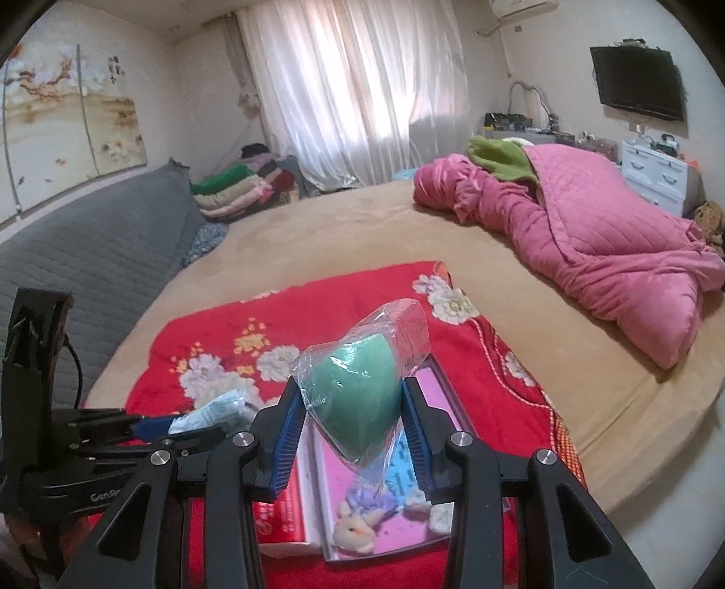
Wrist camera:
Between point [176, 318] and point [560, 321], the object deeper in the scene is point [176, 318].
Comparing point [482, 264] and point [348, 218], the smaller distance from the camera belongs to point [482, 264].
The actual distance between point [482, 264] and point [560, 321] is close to 300 mm.
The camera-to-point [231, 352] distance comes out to 636 mm.
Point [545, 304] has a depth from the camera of 568 mm.
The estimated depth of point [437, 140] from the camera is 2677 mm.
